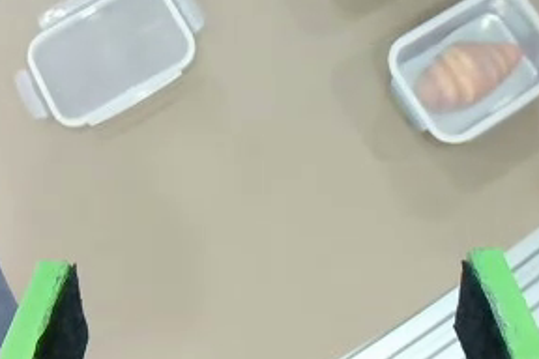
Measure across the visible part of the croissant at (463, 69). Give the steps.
Actual size ≈ 7.0 cm
Edge pixels: (444, 50), (487, 93)
Apparent size = √((487 − 444)² + (93 − 50)²) = 61 px
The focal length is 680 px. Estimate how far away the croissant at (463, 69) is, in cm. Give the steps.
Depth = focal length × actual size / apparent size = 680 × 7.0 / 61 = 78.0 cm
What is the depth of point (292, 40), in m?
0.80
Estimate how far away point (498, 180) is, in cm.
75.0
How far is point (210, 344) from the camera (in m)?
0.70
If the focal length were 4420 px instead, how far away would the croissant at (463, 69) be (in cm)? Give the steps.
Depth = focal length × actual size / apparent size = 4420 × 7.0 / 61 = 507.2 cm
